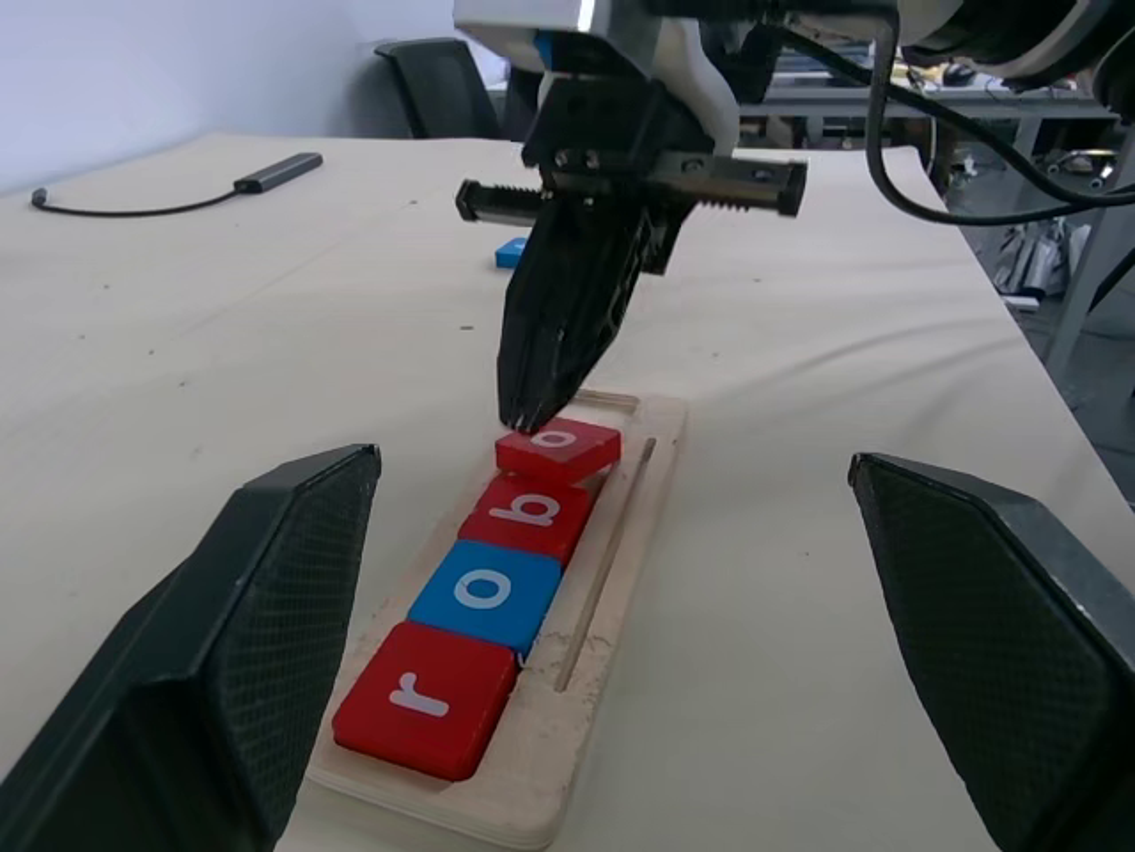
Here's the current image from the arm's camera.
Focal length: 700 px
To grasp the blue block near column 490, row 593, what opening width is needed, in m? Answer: I'd put it at 0.034 m.
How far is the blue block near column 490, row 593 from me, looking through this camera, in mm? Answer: I'd say 187 mm.
